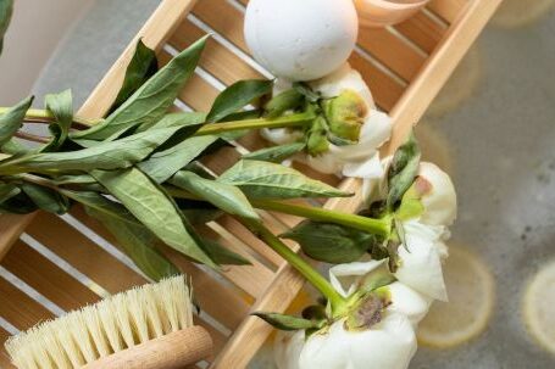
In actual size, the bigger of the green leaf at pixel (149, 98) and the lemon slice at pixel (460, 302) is the green leaf.
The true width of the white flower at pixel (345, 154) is 2.5 in.
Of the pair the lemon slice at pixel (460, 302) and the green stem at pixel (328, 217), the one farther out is the lemon slice.
